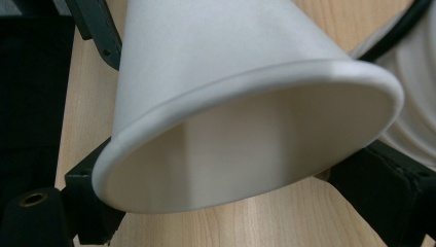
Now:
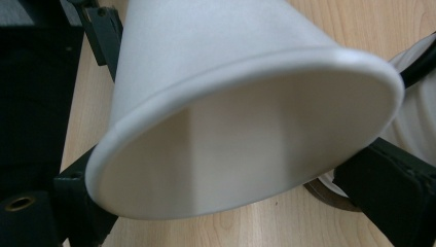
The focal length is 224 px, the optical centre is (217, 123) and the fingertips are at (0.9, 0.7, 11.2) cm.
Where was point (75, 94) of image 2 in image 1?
[70, 79]
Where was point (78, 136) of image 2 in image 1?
[75, 119]
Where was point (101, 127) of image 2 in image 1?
[97, 110]
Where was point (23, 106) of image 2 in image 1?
[17, 92]
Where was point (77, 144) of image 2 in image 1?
[75, 127]
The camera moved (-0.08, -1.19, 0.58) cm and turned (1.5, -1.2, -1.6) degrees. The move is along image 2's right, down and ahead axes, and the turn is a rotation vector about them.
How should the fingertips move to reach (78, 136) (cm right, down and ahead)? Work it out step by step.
Match in image 1: (75, 119)
Lens distortion: small
With the camera's turn undone = (75, 119) rotated by (-1.5, 1.2, 1.6) degrees = (82, 121)
Disparity in y = 121 − 136 = -15 px
Pixels from centre = 121 − 123 = -2 px
Depth = (focal length × move down − pixels from centre × move ahead) ÷ disparity = (224 × (-1.19) − (-2) × 0.58) ÷ (-15) = (-266.56 − (-1.16)) ÷ (-15) = -265.4 ÷ (-15) = 17.7 cm
Right of the camera = (x − centre x) × depth ÷ focal length = (78 − 217) × 17.7 ÷ 224 = -11.0 cm
Down from the camera = (y − centre y) × depth ÷ focal length = (136 − 123) × 17.7 ÷ 224 = 1.0 cm
From the fingertips = (right, down, depth) − fingertips = (-11.0, 1.0, 17.7) − (0.9, 0.7, 11.2) = (-11.9, 0.3, 6.5) cm
Between the fingers? no
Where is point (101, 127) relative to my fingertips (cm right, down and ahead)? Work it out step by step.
Match in image 1: (97, 110)
Lens distortion: small
With the camera's turn undone = (97, 110) rotated by (-1.5, 1.2, 1.6) degrees = (103, 113)
Disparity in y = 113 − 127 = -14 px
Pixels from centre = 113 − 123 = -10 px
Depth = (focal length × move down − pixels from centre × move ahead) ÷ disparity = (224 × (-1.19) − (-10) × 0.58) ÷ (-14) = (-266.56 − (-5.8)) ÷ (-14) = -260.76 ÷ (-14) = 18.6 cm
Right of the camera = (x − centre x) × depth ÷ focal length = (101 − 217) × 18.6 ÷ 224 = -9.6 cm
Down from the camera = (y − centre y) × depth ÷ focal length = (127 − 123) × 18.6 ÷ 224 = 0.3 cm
From the fingertips = (right, down, depth) − fingertips = (-9.6, 0.3, 18.6) − (0.9, 0.7, 11.2) = (-10.5, -0.4, 7.4) cm
Between the fingers? no
